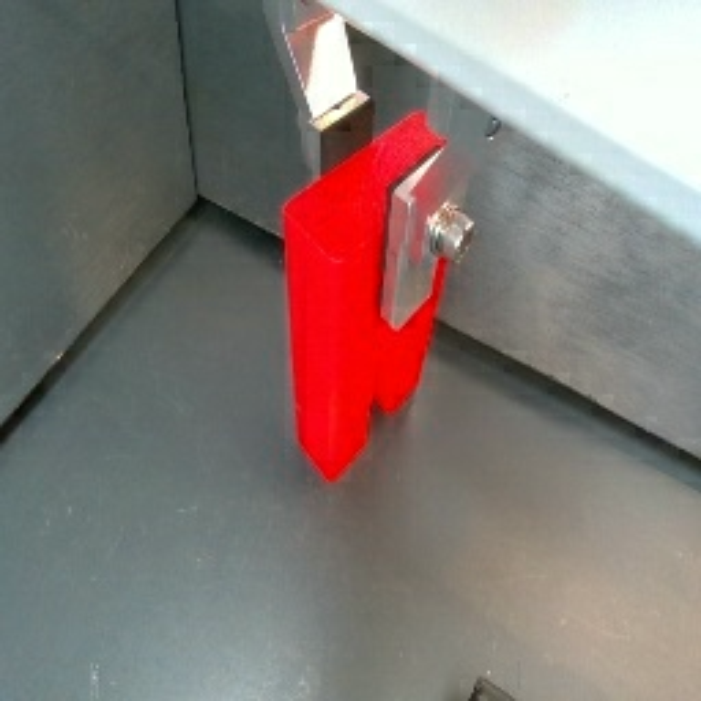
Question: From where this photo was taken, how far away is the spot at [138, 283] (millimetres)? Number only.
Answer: 240

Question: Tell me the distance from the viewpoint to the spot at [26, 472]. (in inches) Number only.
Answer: 7.3

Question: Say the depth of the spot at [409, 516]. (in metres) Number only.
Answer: 0.187

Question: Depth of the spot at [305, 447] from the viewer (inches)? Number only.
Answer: 7.7

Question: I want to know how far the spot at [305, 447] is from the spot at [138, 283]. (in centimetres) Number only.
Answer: 12.4

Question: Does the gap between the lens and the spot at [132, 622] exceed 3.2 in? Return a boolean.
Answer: true

